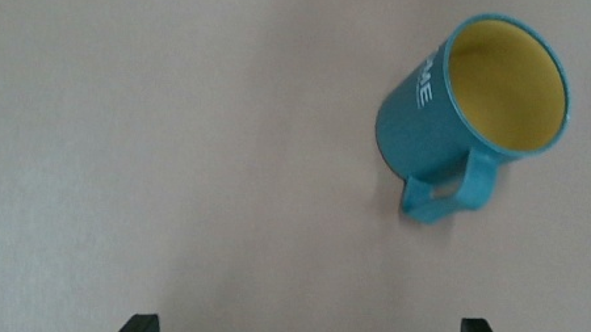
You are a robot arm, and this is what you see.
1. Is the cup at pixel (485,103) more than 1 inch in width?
Yes
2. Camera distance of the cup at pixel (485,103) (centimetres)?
32.1
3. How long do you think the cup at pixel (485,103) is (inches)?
4.6
